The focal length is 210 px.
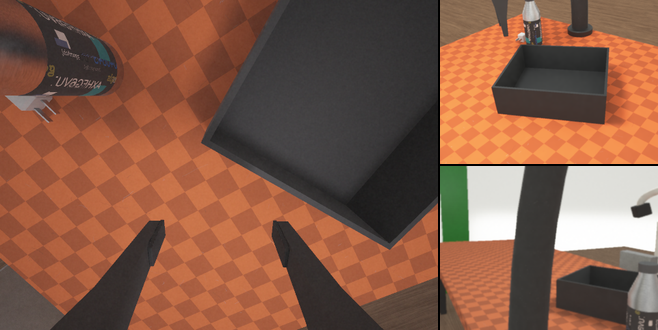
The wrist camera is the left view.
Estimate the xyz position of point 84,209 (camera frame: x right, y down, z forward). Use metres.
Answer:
(-0.174, 0.057, 0.267)

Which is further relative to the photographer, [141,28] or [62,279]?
[62,279]

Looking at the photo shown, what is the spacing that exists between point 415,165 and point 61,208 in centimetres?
40.9

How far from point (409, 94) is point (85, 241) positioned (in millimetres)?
428

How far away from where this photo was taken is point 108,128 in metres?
0.234

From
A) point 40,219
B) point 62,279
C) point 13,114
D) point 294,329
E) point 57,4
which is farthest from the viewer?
point 294,329

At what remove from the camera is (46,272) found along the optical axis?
301 millimetres

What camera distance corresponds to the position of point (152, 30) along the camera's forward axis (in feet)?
0.667

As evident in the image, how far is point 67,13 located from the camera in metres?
0.200

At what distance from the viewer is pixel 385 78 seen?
0.213 meters

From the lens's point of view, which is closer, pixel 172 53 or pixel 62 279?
pixel 172 53

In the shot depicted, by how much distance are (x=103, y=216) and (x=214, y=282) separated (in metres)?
0.182

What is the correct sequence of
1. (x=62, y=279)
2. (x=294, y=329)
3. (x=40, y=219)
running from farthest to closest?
(x=294, y=329), (x=62, y=279), (x=40, y=219)

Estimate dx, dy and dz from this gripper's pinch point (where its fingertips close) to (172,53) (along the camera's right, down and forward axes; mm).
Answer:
(-47, -150, 85)

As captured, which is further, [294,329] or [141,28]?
[294,329]

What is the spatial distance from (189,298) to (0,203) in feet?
0.934

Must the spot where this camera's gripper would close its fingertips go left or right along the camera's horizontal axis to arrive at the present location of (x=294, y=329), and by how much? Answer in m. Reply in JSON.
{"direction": "right", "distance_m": 0.122}

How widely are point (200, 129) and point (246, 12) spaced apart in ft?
0.398

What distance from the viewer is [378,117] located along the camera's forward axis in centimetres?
22.5

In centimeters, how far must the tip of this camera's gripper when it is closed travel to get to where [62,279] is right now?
32.1

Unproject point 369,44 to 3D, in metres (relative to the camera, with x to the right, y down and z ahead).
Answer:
(0.148, -0.118, 0.204)

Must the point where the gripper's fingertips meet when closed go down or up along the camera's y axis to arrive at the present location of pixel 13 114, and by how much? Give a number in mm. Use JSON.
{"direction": "up", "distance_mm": 94}

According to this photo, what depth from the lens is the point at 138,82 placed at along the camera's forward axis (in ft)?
0.717

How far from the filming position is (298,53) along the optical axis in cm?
20.6

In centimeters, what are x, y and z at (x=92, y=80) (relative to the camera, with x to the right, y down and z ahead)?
(-10.4, -6.9, 16.9)

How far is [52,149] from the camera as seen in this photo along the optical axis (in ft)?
0.795

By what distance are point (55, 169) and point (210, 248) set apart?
0.720 feet
